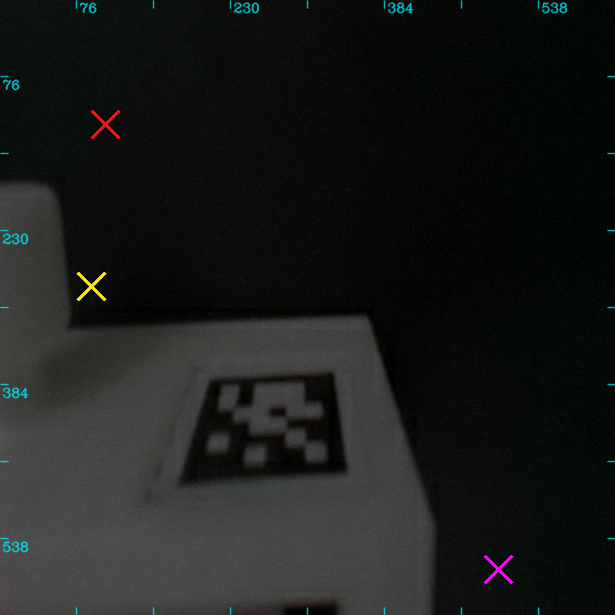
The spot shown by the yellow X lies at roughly 85 millimeters from the camera.
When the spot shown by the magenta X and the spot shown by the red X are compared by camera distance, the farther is the spot shown by the magenta X.
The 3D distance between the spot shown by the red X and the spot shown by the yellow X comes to 18 millimeters.
